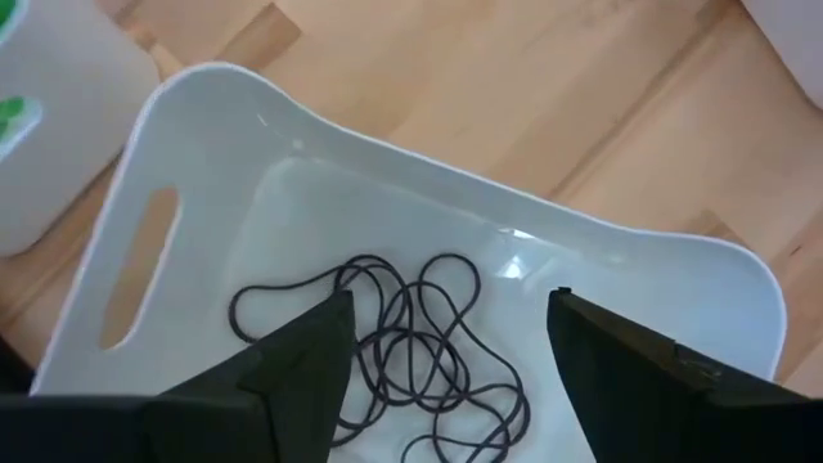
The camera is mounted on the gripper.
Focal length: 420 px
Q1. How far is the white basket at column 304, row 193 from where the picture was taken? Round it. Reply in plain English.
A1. The distance from the camera to the white basket at column 304, row 193 is 0.20m.

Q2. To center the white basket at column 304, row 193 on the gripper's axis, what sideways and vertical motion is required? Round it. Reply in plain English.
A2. The alignment correction needed for the white basket at column 304, row 193 in the gripper's own frame is 0.06m left and 0.01m up.

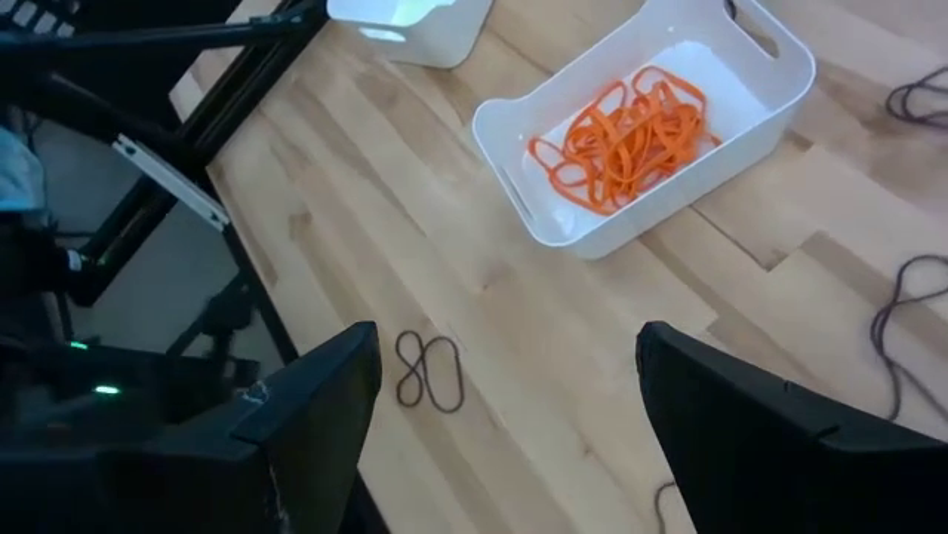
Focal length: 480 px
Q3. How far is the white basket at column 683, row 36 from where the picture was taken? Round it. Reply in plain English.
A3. The distance from the camera to the white basket at column 683, row 36 is 0.39m.

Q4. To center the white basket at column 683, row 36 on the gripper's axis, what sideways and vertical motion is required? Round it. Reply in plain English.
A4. The alignment correction needed for the white basket at column 683, row 36 in the gripper's own frame is 0.16m right and 0.09m up.

